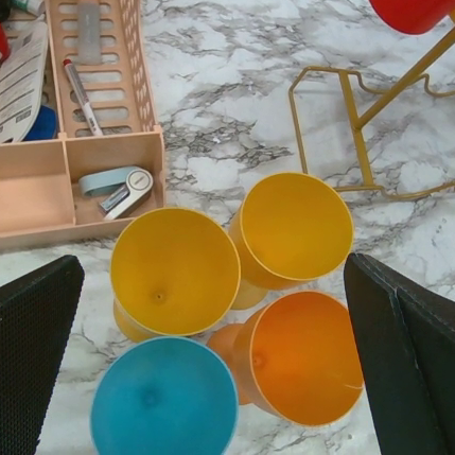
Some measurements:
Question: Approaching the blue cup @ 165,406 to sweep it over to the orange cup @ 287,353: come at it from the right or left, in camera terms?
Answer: Left

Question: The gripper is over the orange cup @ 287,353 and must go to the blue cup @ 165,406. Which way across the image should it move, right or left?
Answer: Left

